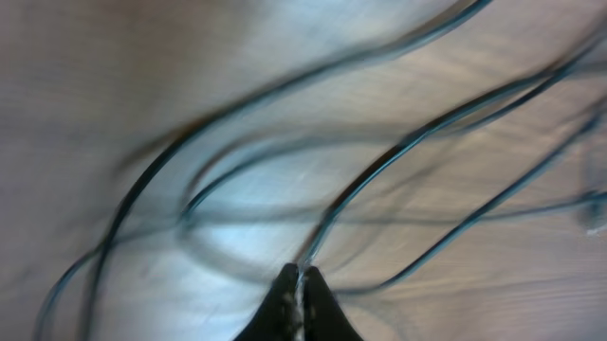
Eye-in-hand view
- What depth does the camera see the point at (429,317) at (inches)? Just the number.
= 10.8
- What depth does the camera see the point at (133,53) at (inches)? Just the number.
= 5.1
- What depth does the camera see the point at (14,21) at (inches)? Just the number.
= 4.6
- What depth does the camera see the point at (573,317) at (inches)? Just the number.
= 12.8
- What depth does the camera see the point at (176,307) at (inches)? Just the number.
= 8.2
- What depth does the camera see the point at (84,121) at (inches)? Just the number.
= 5.5
